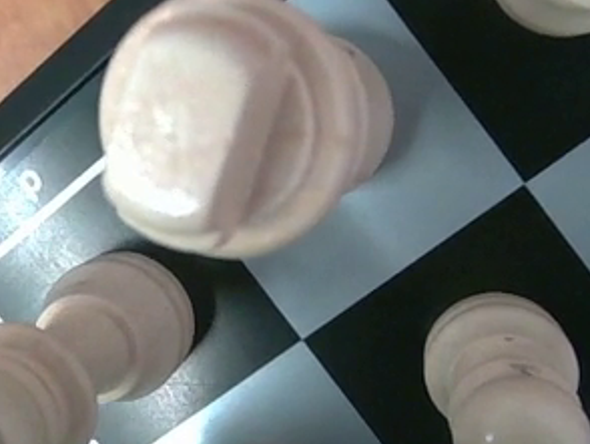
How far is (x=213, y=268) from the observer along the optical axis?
0.318 feet

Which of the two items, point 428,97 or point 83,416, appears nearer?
point 83,416

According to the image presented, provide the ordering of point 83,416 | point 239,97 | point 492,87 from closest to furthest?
point 239,97
point 83,416
point 492,87

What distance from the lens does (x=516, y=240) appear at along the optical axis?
91 mm

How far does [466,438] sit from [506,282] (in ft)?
0.09

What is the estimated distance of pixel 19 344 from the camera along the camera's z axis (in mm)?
65

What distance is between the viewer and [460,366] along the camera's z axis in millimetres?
82

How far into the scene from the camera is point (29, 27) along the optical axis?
11.4 cm

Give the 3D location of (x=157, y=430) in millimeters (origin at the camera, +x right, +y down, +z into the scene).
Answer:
(-18, 27, 102)

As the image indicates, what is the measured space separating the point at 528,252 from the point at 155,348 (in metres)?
0.04

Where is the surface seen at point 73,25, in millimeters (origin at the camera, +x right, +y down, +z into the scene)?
(-32, -28, 112)

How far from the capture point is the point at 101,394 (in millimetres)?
78

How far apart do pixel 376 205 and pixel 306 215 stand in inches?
1.78

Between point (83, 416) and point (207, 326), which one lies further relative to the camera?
point (207, 326)

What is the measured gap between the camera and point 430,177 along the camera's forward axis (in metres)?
0.09

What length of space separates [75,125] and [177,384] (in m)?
0.04

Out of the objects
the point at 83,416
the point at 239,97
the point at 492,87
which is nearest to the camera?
the point at 239,97

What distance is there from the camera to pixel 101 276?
0.294 ft

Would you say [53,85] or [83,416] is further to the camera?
[53,85]

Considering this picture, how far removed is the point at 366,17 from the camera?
0.09 m

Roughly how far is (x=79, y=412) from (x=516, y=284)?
52 mm

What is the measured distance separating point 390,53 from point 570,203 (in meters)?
0.03

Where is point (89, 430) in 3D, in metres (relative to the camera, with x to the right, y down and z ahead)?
(-0.018, 0.019, 0.069)
